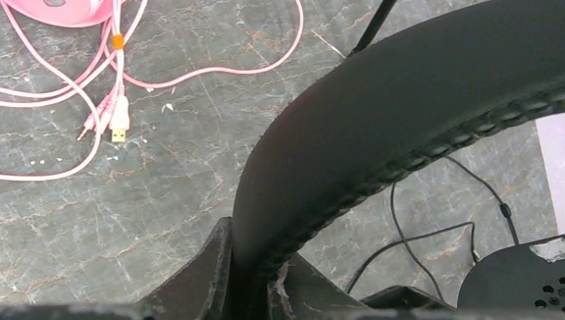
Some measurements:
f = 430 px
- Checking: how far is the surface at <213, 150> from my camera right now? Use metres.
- 0.423 metres
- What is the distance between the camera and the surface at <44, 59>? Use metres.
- 0.359 metres
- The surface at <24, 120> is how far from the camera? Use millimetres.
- 344 millimetres
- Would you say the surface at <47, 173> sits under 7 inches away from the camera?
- no
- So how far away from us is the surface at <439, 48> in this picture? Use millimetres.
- 77 millimetres
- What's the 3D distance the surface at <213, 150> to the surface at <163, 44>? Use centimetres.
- 11.5 centimetres
